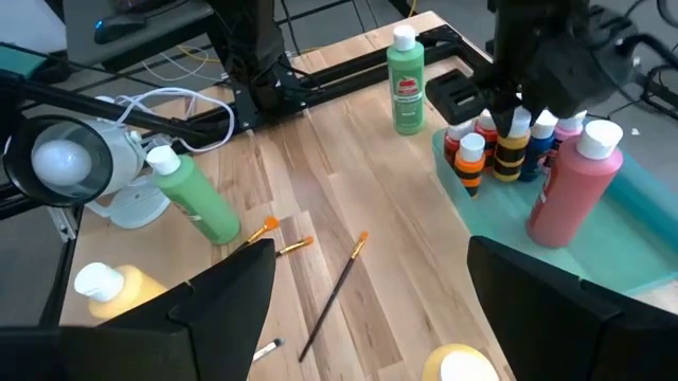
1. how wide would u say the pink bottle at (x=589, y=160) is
~50 mm
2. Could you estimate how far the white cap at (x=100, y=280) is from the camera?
~286 mm
